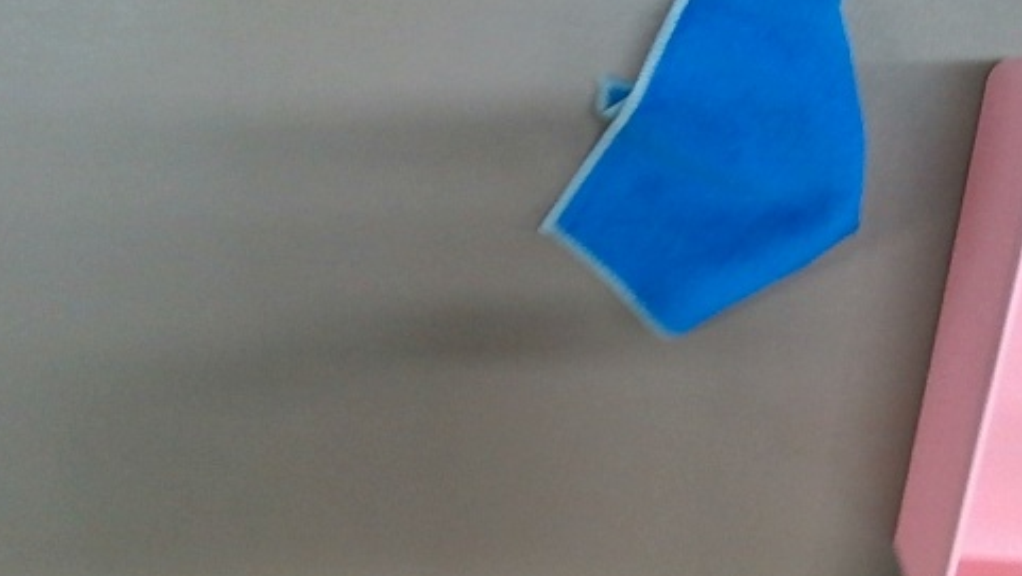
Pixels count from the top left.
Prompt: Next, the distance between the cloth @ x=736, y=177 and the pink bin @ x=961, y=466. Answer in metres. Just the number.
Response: 0.186

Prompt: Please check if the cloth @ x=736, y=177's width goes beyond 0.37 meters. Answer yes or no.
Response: No.

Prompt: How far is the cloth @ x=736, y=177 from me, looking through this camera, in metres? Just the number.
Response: 0.431

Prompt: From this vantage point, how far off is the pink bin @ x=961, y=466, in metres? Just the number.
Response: 0.411

